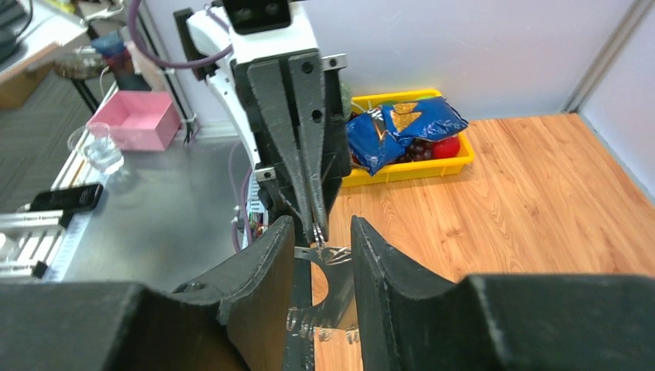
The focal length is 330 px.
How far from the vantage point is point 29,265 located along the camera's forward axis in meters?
0.61

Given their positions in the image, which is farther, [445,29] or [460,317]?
[445,29]

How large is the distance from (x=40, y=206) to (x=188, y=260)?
1.234 feet

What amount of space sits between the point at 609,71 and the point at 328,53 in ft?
2.19

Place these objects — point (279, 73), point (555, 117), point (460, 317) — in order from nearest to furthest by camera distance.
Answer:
point (460, 317) < point (279, 73) < point (555, 117)

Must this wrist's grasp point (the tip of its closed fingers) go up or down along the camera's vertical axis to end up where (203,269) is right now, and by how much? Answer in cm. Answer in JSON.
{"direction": "down", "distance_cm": 14.3}

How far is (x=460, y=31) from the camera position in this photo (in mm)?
725

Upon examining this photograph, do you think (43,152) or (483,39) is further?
(43,152)

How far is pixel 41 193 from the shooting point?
28.98 inches

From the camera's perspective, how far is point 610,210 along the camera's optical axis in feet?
2.19

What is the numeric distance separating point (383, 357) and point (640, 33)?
0.98m

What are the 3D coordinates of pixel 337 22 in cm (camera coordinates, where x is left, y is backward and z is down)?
(-2.9, -69.9, -34.1)

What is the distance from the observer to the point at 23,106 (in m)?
2.35

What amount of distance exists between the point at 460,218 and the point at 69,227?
814 millimetres

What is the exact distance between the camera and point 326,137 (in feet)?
0.82

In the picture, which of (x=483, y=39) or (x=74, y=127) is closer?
(x=483, y=39)

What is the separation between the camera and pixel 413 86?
0.83m

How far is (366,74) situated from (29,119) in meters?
2.57

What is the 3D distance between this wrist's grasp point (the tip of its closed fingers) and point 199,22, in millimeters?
444

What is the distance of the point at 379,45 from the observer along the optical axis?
0.74 m

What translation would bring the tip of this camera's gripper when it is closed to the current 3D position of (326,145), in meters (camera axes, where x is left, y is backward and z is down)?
(-0.008, -0.102, -0.047)

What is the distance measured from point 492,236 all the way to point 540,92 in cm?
47.0

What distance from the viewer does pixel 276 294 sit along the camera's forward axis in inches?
3.76

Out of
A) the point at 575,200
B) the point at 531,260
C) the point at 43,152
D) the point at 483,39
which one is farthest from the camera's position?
the point at 43,152

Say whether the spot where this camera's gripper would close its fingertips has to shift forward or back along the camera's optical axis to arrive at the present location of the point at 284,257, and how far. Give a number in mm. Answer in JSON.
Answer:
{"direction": "back", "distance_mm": 39}

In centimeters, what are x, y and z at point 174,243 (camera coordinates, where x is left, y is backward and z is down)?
(30.0, -65.9, 11.8)

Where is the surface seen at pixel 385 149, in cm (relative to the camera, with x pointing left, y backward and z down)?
(-12.2, -66.8, -6.9)
